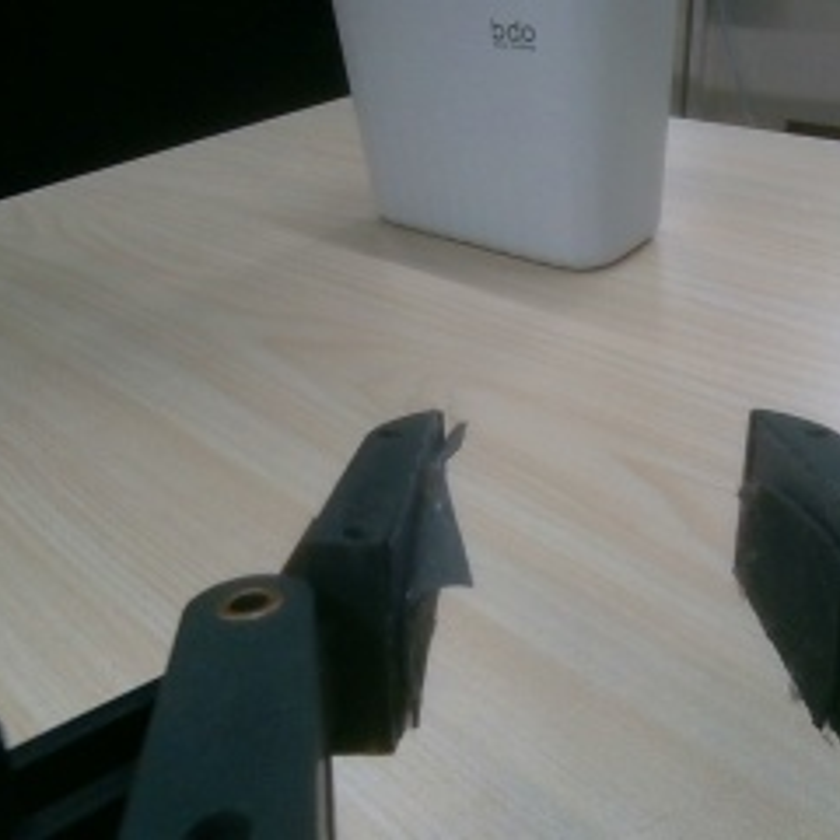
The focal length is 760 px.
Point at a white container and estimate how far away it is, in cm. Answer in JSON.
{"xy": [509, 89], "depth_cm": 29.6}
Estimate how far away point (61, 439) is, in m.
0.25
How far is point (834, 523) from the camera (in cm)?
7.6
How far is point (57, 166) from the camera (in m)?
0.60
